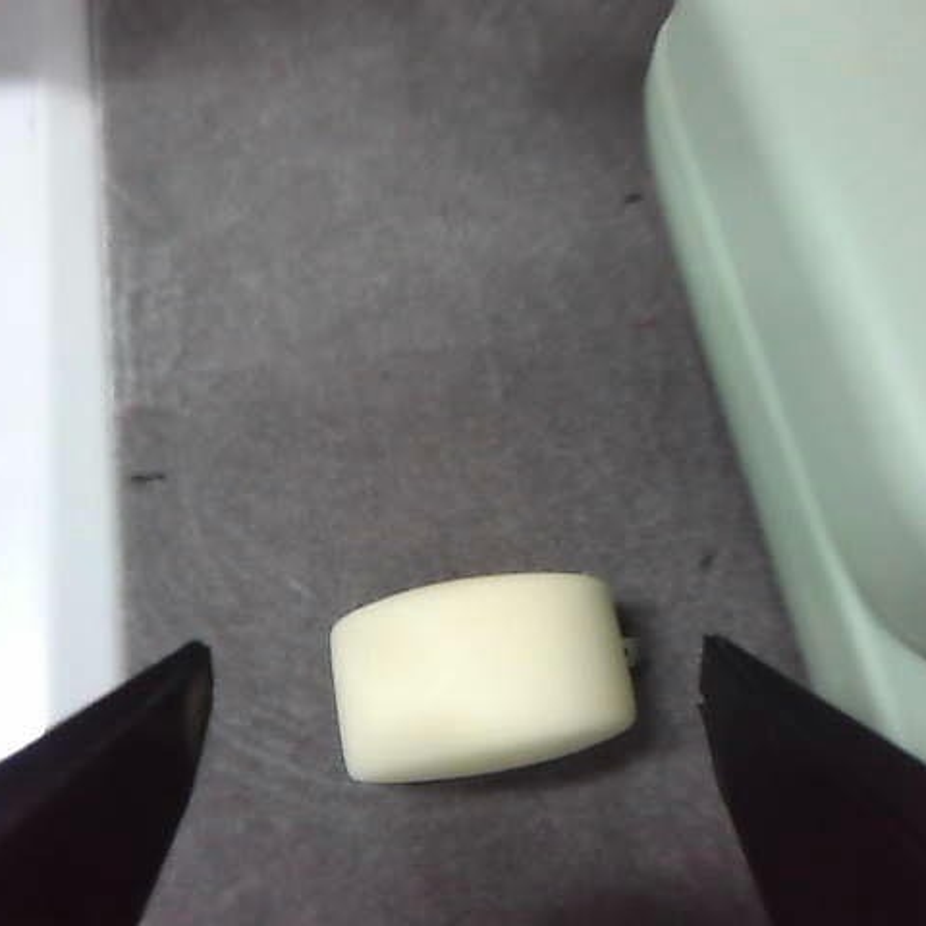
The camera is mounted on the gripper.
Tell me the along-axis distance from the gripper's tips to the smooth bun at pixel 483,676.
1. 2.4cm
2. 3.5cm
2
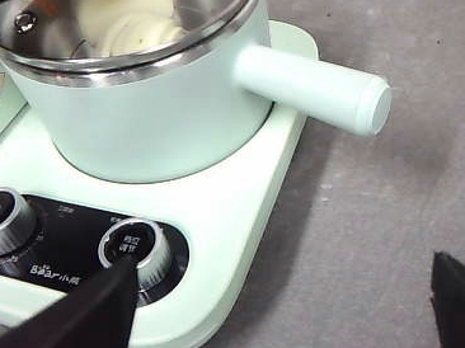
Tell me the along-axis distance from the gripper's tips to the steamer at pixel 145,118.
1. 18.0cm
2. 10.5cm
1
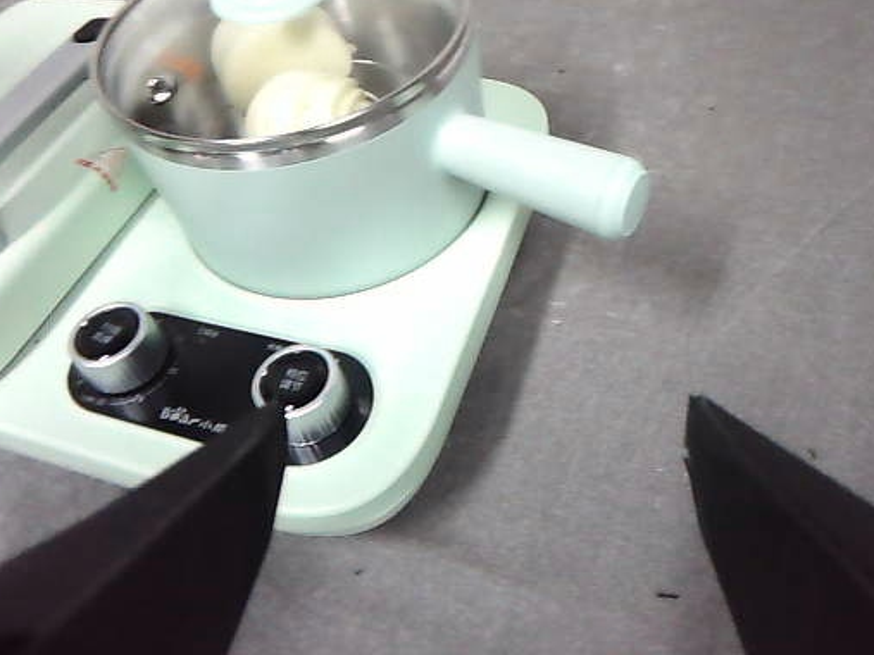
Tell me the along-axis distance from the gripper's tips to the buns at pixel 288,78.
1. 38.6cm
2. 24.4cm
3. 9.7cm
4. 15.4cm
2
